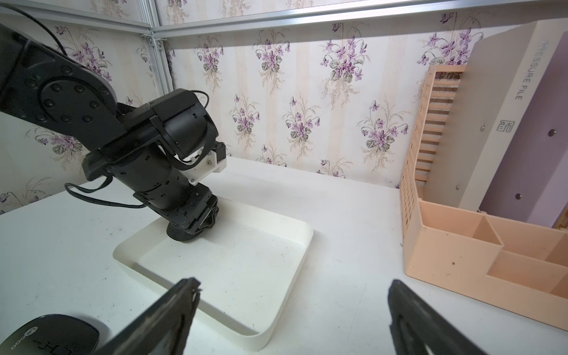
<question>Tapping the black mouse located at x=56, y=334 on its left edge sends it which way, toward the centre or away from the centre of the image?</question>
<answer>toward the centre</answer>
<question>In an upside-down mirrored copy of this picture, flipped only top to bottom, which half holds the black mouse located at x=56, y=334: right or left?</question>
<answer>left</answer>
